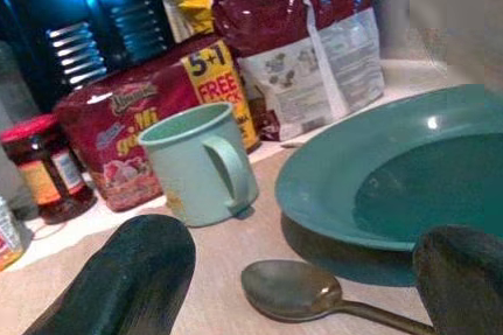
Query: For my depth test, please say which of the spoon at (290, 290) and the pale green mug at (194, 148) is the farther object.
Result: The pale green mug
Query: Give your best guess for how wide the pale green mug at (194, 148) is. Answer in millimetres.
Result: 71 millimetres
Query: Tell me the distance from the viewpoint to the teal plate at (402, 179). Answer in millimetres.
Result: 328 millimetres
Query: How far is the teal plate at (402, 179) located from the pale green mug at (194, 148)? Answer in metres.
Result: 0.149 metres
